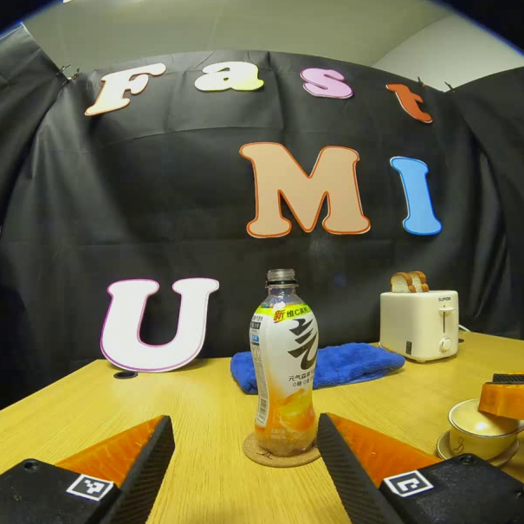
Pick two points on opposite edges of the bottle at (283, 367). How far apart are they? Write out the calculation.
Physical size ~ 5.4 cm
Opposite edges: (253, 367), (314, 368)
Apparent size = sqrt((314 - 253)**2 + (368 - 367)**2) = 61 px
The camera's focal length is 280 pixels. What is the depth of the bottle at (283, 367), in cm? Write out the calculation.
Distance = focal length * physical size / apparent size = 280 * 5.4 / 61 = 24.8 cm
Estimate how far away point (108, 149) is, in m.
0.683
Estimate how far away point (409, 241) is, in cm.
76.9
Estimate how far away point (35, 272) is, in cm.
57.7
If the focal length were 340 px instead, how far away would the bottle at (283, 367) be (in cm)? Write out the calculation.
Distance = focal length * physical size / apparent size = 340 * 5.4 / 61 = 30.1 cm
